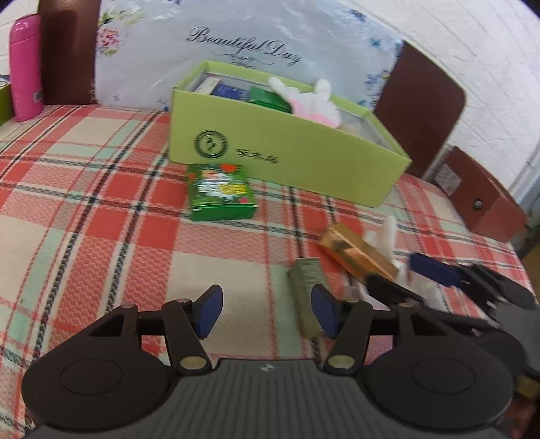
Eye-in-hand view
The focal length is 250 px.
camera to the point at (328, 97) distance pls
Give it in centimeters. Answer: about 32.2 cm
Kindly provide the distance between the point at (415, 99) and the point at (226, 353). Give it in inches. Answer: about 19.2 in
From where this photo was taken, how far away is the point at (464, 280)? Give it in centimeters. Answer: about 15.8 cm
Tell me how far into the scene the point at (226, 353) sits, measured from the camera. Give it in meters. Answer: about 0.152 m
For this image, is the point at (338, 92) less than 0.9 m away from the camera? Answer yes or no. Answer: yes
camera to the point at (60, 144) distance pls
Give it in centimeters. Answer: about 22.5 cm
